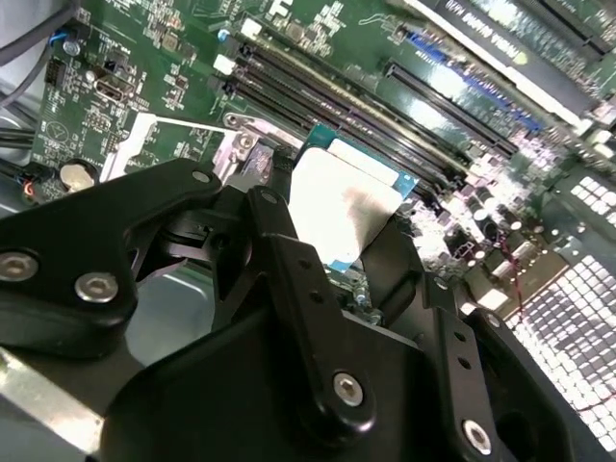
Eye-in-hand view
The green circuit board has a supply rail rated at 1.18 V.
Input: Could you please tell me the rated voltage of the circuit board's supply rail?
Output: 1.18 V
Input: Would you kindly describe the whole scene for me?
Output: A black gripper with silver screws fills the lower part of the view and holds a square chip-like part with a shiny pale top. Behind it is a green circuit board with long dark slots, small components and a pale metal lever. A perforated metal panel is visible at the right, and some cables run along the left edge.
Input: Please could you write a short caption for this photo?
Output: A robotic gripper holding a chip over a green circuit board.
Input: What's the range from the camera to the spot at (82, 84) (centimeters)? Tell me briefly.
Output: Roughly 20.6cm from the viewpoint.
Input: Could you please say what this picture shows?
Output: A black robotic gripper holds a small square component with a pale metallic top and a blue-green edge above a green circuit board inside a computer.
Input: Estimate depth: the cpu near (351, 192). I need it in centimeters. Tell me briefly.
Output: 14.3cm or so.
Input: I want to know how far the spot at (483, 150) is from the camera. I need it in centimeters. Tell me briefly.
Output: It's about 22.4cm away.
